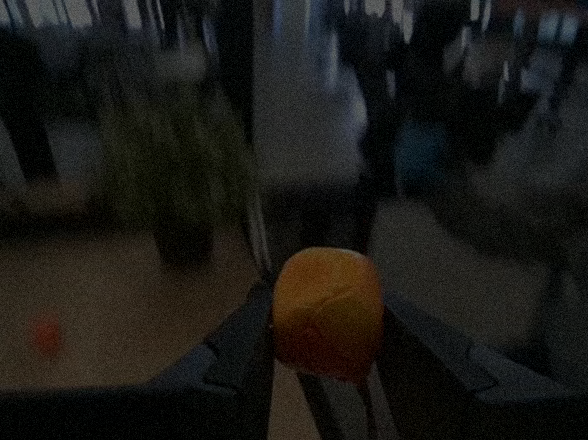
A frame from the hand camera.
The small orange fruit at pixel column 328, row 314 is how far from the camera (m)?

0.087m

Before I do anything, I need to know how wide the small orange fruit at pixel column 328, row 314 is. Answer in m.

0.024m

